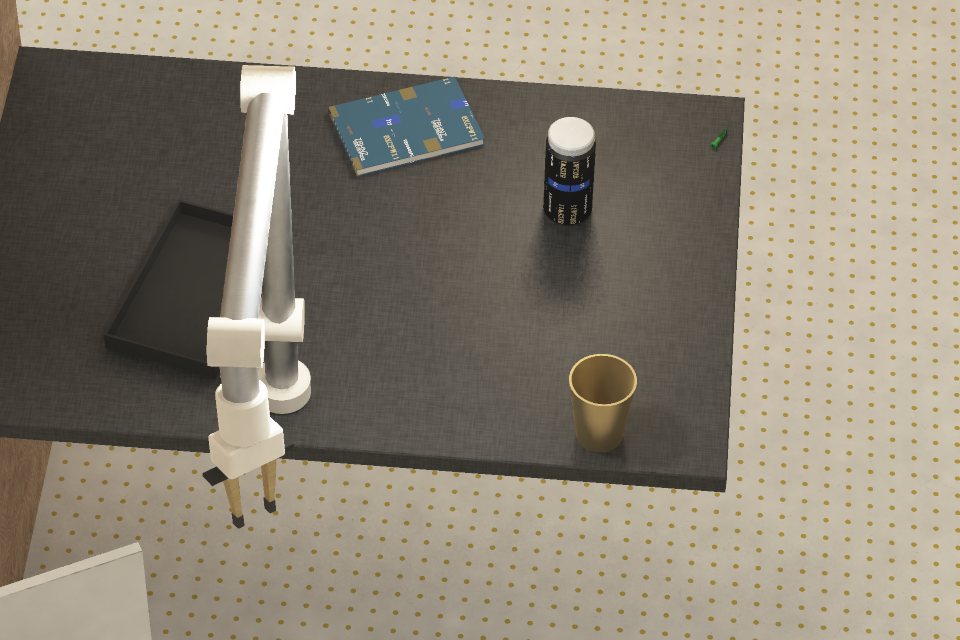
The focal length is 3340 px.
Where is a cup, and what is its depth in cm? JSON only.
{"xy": [601, 400], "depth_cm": 422.1}
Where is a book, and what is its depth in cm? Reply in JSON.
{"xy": [406, 126], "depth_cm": 455.4}
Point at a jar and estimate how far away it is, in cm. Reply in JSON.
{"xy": [569, 171], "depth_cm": 437.0}
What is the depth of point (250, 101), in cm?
381.9
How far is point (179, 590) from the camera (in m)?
4.995
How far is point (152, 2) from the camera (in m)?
5.812
